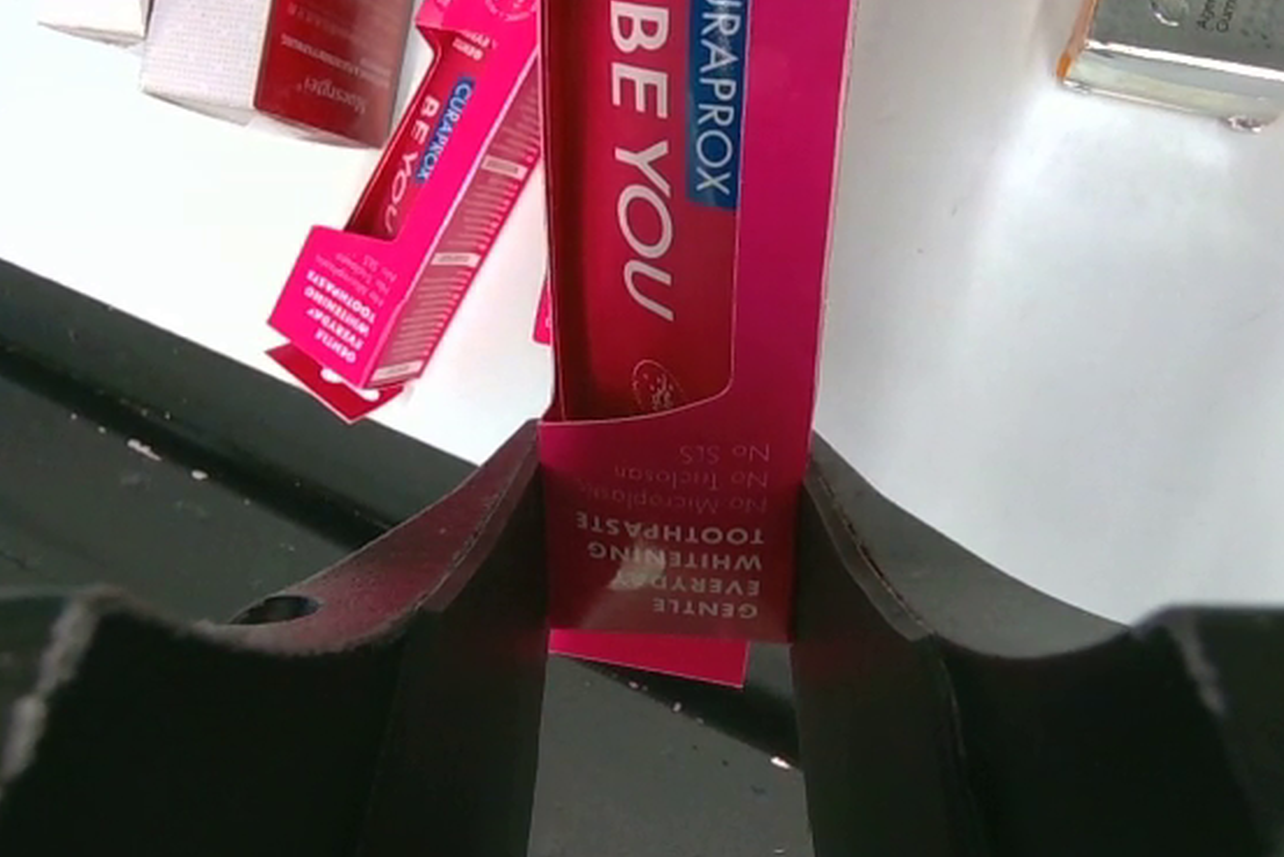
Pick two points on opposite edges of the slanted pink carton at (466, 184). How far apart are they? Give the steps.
Actual span ≈ 3.9 cm
Edge pixels: (388, 147), (512, 207)
Span in pixels = sqrt((512 - 388)^2 + (207 - 147)^2) = 138 px
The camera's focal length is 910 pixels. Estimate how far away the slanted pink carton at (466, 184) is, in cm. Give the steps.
Distance from the camera = focal length * actual span / span in pixels = 910 * 3.9 / 138 = 25.7 cm
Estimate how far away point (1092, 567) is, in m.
0.230
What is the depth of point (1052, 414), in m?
0.232
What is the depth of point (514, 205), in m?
0.274
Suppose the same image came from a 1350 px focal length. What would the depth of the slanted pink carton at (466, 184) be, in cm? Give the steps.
Distance from the camera = focal length * actual span / span in pixels = 1350 * 3.9 / 138 = 38.2 cm
